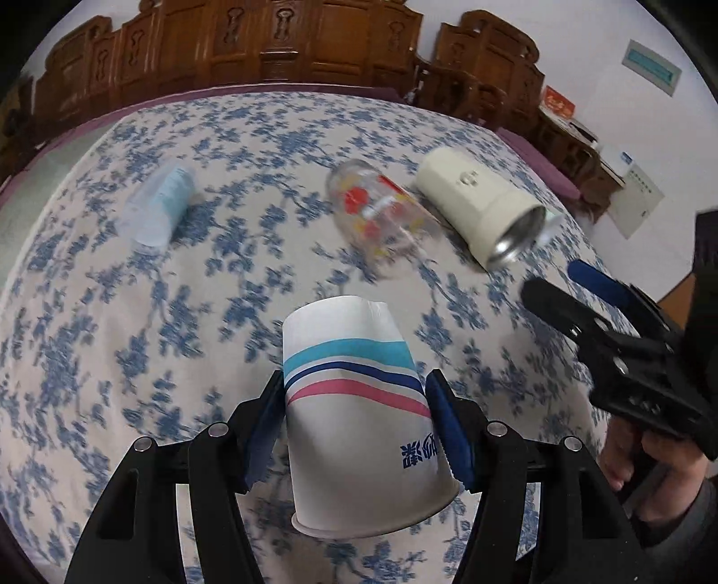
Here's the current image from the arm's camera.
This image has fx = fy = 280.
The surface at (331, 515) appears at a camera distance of 2.9 inches.
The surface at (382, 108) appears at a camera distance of 19.2 inches.
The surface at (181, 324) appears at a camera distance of 6.7 inches.
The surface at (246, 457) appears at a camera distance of 2.6 inches.
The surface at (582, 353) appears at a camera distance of 3.7 inches.
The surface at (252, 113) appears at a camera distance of 14.8 inches.
